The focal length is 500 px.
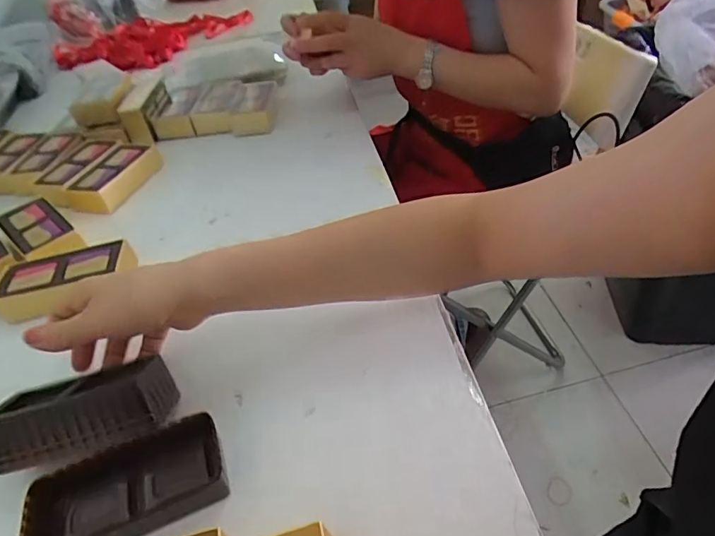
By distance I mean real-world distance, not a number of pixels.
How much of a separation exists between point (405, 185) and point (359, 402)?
0.590 metres

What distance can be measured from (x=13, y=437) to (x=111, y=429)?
6.2 cm

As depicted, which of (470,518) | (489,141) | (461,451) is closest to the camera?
(470,518)

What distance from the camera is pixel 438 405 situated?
14.40 inches

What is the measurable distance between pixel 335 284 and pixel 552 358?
2.928 ft

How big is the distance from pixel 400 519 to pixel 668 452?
3.089ft

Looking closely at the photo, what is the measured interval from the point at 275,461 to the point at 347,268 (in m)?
0.145

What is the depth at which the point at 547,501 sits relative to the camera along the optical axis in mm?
967

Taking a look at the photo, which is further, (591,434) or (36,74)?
(591,434)

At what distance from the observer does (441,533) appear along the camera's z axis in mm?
294

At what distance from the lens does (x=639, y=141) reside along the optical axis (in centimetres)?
27.2

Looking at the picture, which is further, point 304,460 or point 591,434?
point 591,434

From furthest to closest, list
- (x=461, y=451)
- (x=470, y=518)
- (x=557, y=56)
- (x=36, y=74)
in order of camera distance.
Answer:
1. (x=36, y=74)
2. (x=557, y=56)
3. (x=461, y=451)
4. (x=470, y=518)

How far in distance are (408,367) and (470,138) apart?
0.512 meters

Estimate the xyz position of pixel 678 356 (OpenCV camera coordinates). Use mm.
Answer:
(785, 217, 1148)

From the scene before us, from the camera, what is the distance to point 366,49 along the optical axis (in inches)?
28.11

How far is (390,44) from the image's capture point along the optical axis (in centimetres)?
71.1

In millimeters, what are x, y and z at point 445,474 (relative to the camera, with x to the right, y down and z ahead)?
(59, 136, 323)

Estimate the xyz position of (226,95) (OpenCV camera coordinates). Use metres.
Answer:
(-0.190, -0.254, 0.761)

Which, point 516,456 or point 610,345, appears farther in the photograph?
point 610,345

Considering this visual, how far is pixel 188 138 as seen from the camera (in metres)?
0.739

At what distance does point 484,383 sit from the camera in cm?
114.0

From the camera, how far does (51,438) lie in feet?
1.129
